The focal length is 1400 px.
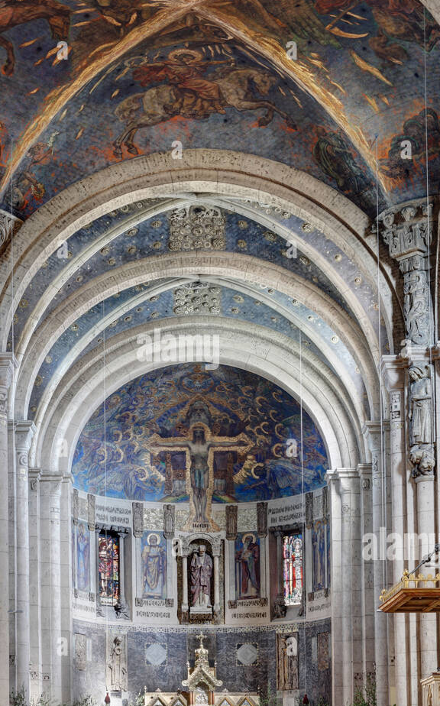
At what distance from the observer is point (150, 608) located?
37.5 m

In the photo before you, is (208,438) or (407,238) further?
(208,438)

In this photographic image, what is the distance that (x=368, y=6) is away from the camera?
1964 centimetres

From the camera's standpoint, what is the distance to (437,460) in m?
21.6

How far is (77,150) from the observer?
2365 centimetres

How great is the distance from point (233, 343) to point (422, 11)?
1550cm

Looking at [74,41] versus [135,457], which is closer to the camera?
[74,41]

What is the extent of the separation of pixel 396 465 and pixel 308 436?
13766 millimetres

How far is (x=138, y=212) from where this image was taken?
2714 cm

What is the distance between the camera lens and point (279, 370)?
110 ft

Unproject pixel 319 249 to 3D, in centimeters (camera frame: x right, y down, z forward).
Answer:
(188, -195, 2660)

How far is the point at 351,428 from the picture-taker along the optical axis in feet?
106

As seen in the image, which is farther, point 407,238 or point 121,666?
point 121,666

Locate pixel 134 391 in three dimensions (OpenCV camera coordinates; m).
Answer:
(-2.24, 1.01, 36.53)

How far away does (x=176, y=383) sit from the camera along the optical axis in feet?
122

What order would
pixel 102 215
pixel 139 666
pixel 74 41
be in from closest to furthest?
pixel 74 41
pixel 102 215
pixel 139 666

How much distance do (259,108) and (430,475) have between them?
679 cm

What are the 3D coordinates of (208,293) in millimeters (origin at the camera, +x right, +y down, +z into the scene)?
(-256, -1379, 32297)

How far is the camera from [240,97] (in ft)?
76.8

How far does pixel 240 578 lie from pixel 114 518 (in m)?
3.89

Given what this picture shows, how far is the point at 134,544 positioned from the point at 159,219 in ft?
40.6

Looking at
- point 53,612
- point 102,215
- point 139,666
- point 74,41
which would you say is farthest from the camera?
point 139,666

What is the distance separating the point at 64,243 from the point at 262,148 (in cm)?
422
